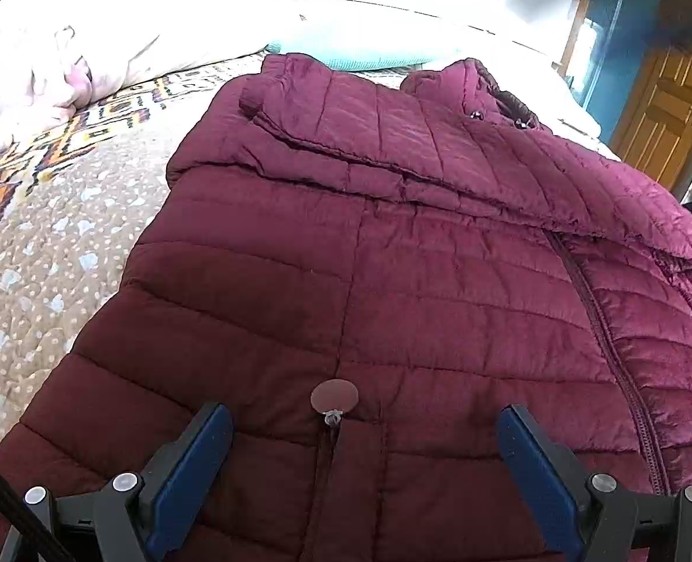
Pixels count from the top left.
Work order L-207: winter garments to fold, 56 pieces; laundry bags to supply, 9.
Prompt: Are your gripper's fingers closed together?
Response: No, the two fingers are spread apart.

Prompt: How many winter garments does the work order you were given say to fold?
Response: The work order says to fold 56 winter garments.

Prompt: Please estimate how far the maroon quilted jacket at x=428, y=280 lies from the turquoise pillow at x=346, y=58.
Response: Roughly 69 centimeters.

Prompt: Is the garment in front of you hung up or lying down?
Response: Lying down, partly folded over

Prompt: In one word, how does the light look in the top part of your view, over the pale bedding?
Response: Bright

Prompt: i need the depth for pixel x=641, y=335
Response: About 16 centimeters from the camera.

